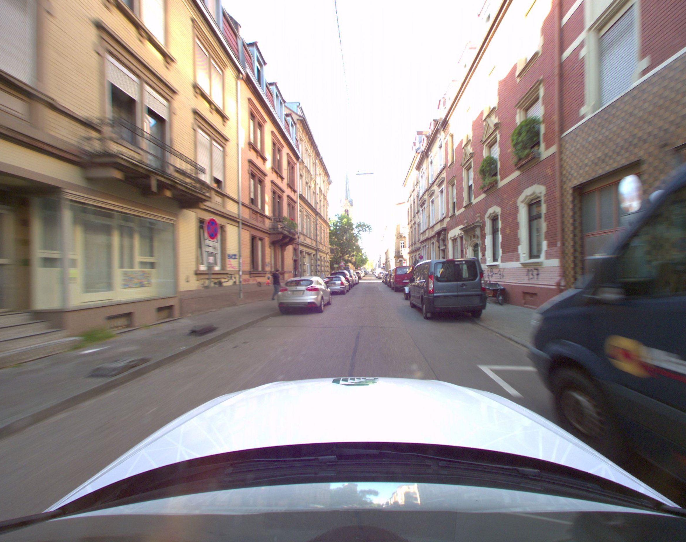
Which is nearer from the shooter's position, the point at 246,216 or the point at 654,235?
the point at 654,235

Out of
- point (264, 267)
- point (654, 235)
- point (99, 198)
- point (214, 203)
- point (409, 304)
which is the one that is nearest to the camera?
point (654, 235)

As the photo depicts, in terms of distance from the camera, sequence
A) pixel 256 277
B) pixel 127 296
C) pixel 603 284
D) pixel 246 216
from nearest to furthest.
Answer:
pixel 603 284
pixel 127 296
pixel 246 216
pixel 256 277

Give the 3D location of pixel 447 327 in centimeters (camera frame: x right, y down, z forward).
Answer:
(286, 152, 759)

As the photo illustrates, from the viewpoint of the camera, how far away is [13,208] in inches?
233

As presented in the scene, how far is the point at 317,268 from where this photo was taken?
33.3 metres

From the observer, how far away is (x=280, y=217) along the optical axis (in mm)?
20496

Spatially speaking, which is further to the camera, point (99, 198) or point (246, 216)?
point (246, 216)

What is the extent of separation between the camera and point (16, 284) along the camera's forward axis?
593cm

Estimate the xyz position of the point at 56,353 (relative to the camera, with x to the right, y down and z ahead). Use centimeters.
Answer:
(-543, 154, 555)

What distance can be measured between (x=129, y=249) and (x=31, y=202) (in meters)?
2.59

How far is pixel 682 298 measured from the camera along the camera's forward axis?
4.97 ft

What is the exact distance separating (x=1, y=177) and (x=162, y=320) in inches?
188

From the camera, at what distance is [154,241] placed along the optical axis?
9352 mm

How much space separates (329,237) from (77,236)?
36.8m

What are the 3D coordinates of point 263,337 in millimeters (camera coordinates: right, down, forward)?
(-1956, 1639, 7097)

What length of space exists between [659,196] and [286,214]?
21.2m

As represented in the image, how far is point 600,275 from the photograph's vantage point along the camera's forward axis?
2079mm

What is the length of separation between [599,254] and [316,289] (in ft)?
30.9

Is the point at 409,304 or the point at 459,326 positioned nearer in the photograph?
the point at 459,326

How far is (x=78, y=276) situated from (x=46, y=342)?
6.15 ft

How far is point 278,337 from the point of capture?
714cm

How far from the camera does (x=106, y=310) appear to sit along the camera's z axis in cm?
688
